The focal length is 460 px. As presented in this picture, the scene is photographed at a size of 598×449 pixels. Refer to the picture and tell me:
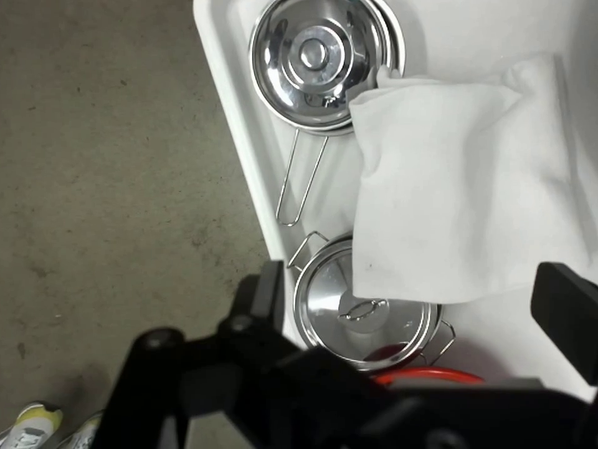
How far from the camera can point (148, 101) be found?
119.7 centimetres

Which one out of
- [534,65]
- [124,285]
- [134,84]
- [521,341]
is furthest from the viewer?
[124,285]

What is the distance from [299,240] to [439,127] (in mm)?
152

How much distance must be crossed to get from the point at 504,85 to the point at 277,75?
0.151 m

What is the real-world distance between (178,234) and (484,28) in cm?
107.5

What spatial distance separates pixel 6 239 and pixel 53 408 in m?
0.510

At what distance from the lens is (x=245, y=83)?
1.125 feet

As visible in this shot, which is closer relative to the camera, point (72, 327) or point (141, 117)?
point (141, 117)

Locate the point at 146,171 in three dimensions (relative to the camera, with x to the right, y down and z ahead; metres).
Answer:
(-0.407, -0.143, 1.244)

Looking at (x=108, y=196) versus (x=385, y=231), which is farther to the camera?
(x=108, y=196)

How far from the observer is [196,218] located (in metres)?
1.245

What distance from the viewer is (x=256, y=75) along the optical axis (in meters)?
0.321

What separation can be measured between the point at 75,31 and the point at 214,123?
43.1cm

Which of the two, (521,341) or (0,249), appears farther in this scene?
(0,249)

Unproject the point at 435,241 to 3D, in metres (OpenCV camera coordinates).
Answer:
(0.086, 0.010, 0.285)

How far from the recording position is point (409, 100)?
10.13 inches

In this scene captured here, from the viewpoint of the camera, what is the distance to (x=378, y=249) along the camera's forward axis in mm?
301

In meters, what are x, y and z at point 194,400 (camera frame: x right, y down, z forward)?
(-0.023, 0.039, 0.103)

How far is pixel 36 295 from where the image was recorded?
1414mm

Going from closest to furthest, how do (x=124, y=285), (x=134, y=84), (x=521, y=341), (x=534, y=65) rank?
(x=534, y=65) → (x=521, y=341) → (x=134, y=84) → (x=124, y=285)

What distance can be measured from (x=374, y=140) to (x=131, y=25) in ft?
3.594

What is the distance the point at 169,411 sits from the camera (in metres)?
0.087

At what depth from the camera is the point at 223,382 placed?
0.104 metres
